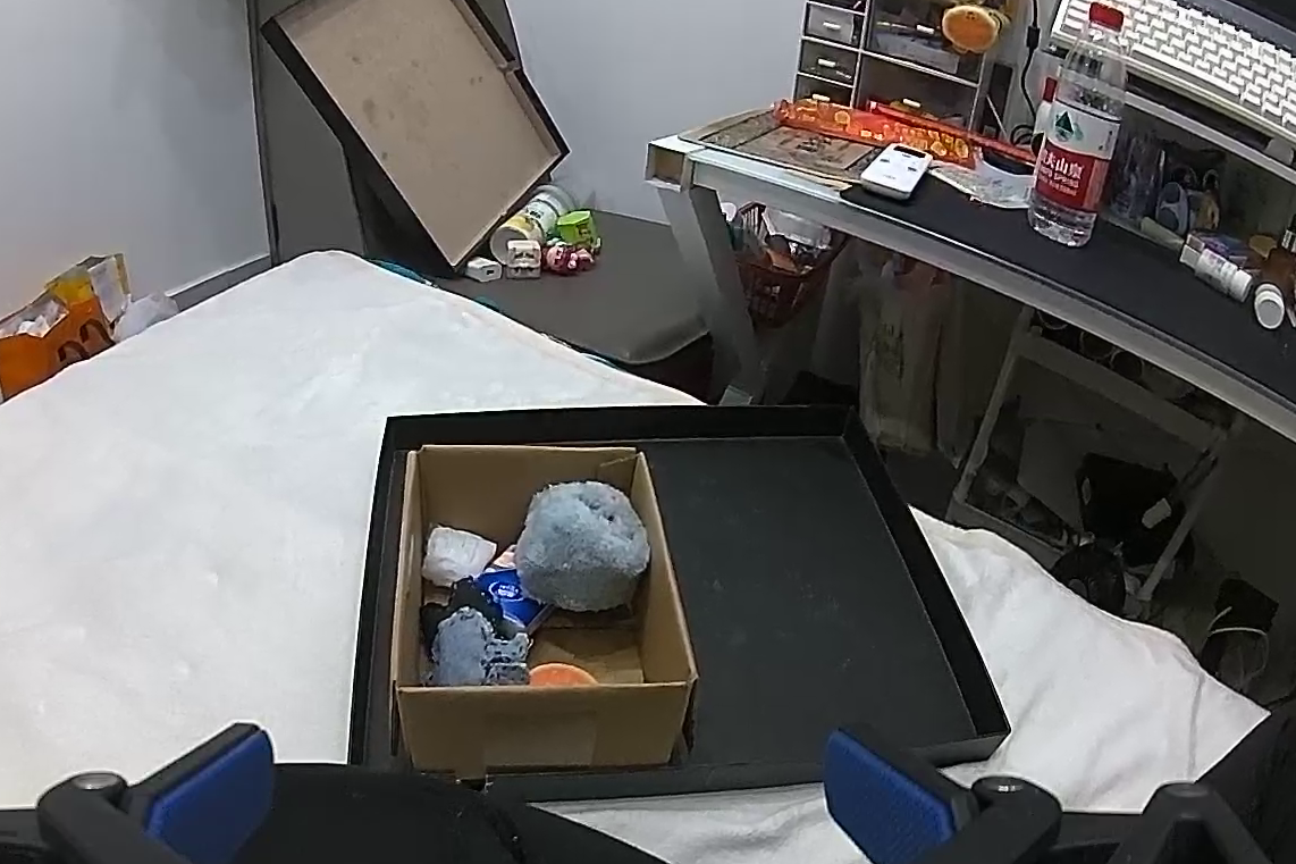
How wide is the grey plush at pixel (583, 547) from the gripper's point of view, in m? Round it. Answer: 0.08
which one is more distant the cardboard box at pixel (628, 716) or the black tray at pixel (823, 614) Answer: black tray
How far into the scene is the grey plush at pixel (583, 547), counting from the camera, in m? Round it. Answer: 0.49
